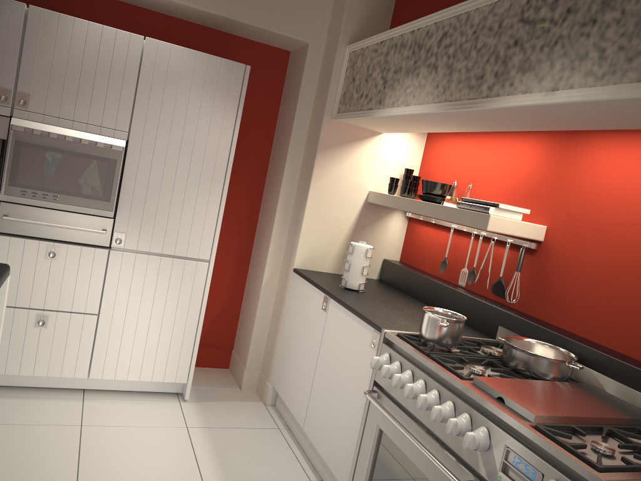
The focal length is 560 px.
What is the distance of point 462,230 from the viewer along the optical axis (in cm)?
356

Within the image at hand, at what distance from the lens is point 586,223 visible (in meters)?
2.68

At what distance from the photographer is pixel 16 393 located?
3.40 m

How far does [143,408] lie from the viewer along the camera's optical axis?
355 centimetres

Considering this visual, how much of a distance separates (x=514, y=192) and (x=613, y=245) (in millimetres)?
745

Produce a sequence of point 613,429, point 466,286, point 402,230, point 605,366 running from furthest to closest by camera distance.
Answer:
1. point 402,230
2. point 466,286
3. point 605,366
4. point 613,429

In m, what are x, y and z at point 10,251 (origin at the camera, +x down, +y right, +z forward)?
(0.08, -1.80, 3.22)

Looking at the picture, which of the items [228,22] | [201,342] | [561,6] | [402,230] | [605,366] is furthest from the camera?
[201,342]

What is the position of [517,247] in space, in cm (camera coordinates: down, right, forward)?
(6, 109, 307)

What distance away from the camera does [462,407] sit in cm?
204

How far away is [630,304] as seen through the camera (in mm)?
2398

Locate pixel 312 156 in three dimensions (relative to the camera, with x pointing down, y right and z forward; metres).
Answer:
(-0.57, -0.06, 3.90)

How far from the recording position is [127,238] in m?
3.44

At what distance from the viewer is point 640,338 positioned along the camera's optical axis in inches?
91.9

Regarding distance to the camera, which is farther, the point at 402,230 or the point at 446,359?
the point at 402,230

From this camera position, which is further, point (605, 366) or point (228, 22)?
point (228, 22)

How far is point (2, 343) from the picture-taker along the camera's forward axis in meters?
3.28

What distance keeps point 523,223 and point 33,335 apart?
113 inches

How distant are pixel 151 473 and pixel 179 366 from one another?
911 millimetres

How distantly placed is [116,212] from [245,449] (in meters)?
1.70

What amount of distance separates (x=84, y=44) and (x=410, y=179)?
226 centimetres

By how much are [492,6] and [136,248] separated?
7.94 feet

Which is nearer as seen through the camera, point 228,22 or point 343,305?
point 343,305
